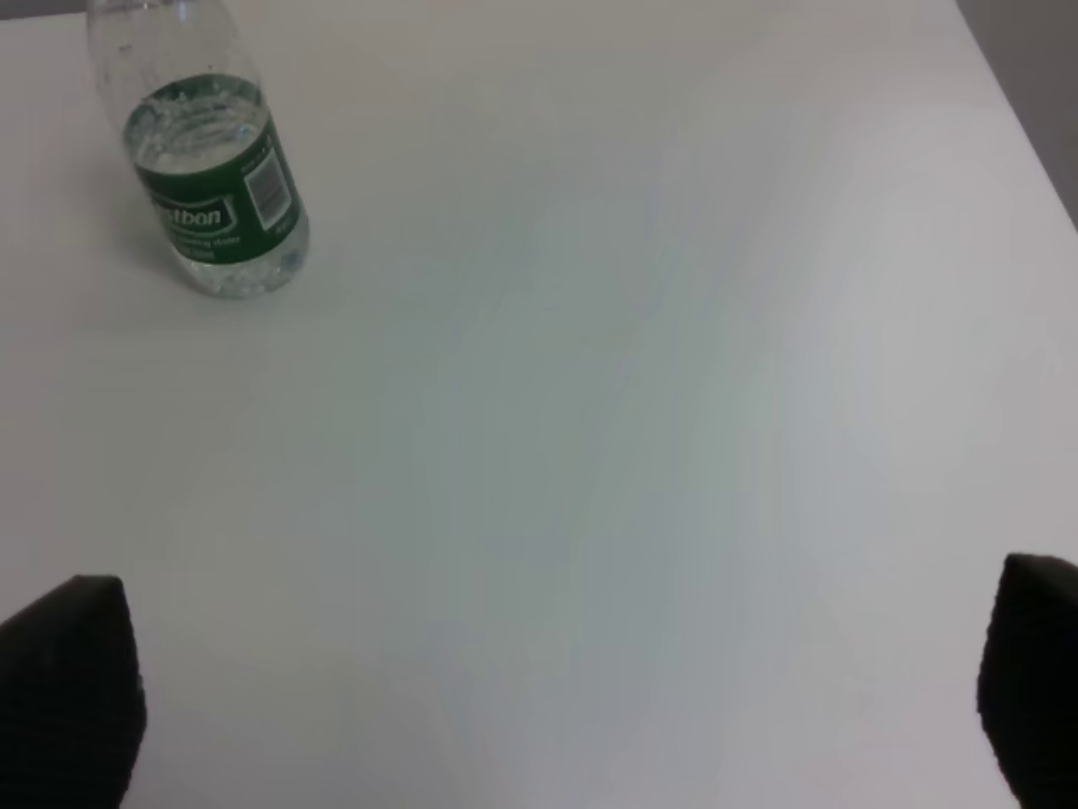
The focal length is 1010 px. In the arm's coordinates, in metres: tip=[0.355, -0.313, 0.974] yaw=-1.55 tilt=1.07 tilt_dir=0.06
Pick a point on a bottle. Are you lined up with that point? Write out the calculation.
Bottle: at (181, 93)
Spot straight below the gripper: below the image
Gap right in the image ≈ -0.143 m
Gap up in the image ≈ 0.281 m
Image right, in the arm's axes = (cos(yaw), sin(yaw)) = (cos(-1.55), sin(-1.55)) = (0.021, -1.000)
Image up, in the arm's axes = (-sin(yaw), cos(yaw)) = (1.000, 0.021)
Move = gap right · image right + gap up · image up = -0.143 · (0.021, -1.000) + 0.281 · (1.000, 0.021) = (0.278, 0.149) m
Target = tip + move = (0.355, -0.313) + (0.278, 0.149) = (0.633, -0.164) m
Distance to move = √(0.278² + 0.149²) = 0.315 m
Lined up (within 0.02 m)? 0.315 ≥ 0.02, so no
